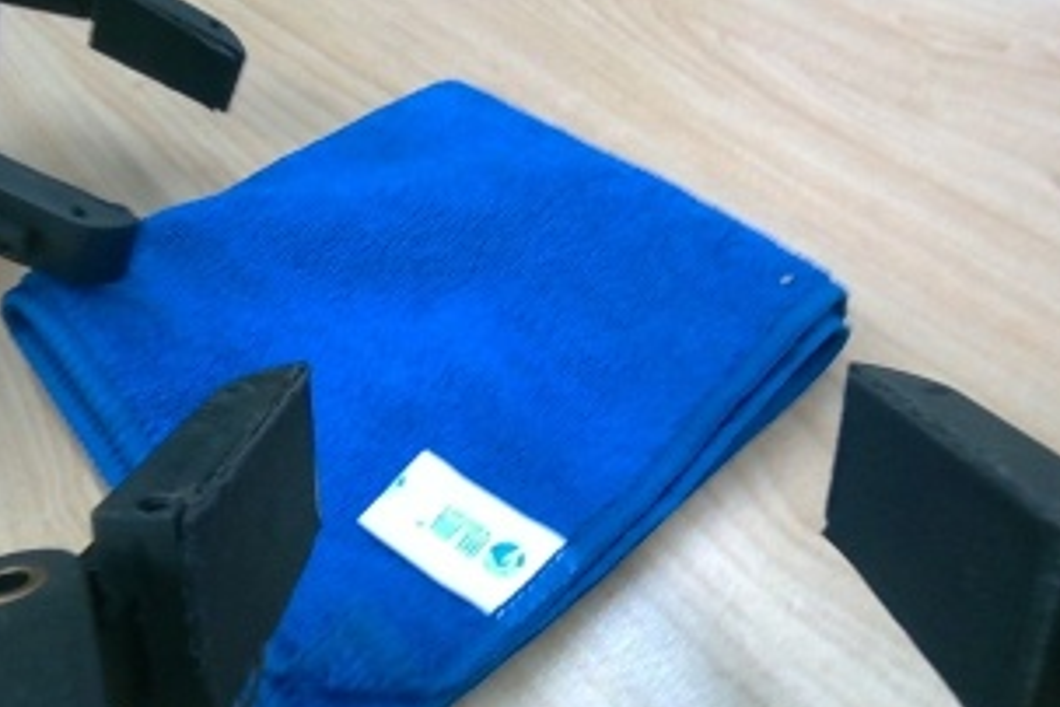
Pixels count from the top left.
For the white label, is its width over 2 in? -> no
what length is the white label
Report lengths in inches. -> 1.3 in
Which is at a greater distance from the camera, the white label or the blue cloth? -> the blue cloth
